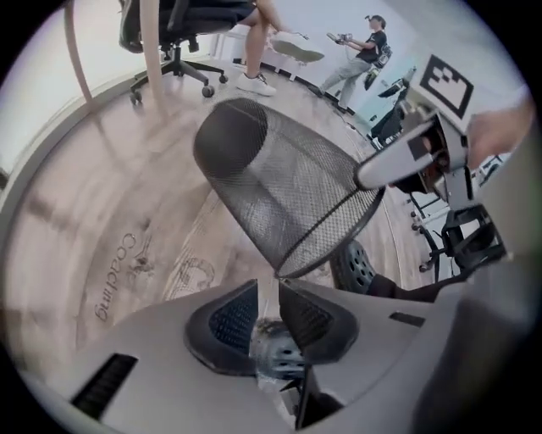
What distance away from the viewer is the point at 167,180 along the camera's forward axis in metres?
0.261

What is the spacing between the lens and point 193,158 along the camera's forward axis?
0.313 m

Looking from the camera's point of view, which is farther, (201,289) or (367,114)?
(367,114)

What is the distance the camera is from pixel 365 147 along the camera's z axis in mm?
1061

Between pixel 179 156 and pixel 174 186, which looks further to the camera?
pixel 179 156

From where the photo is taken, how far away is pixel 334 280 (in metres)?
0.310

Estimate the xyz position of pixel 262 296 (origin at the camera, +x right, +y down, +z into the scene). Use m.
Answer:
(-0.012, 0.167, 0.244)

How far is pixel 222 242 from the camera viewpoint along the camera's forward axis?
0.847 feet

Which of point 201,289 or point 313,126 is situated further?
point 313,126

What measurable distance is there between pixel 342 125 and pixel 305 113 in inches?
23.85

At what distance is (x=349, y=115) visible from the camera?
1773 mm

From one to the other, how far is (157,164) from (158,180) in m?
0.059

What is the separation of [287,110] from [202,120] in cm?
60.3

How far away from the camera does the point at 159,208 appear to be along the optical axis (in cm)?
23.3

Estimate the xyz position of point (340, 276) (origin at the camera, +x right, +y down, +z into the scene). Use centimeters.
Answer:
(19.1, 16.1, 30.0)

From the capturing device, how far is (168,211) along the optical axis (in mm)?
239

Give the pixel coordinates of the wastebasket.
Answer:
(279, 182)

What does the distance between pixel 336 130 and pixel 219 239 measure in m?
1.250
